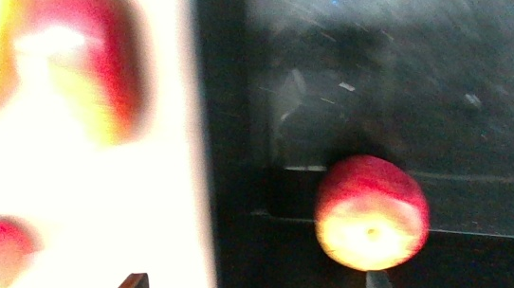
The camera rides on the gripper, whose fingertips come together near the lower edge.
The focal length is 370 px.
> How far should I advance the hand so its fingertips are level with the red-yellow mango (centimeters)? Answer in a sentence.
It's 7 cm.
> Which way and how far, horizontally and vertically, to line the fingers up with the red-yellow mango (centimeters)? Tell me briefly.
About 10 cm left and 11 cm up.
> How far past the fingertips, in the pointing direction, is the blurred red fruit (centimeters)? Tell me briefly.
16 cm in the pointing direction.
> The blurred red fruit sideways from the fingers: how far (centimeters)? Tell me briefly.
24 cm left, more or less.
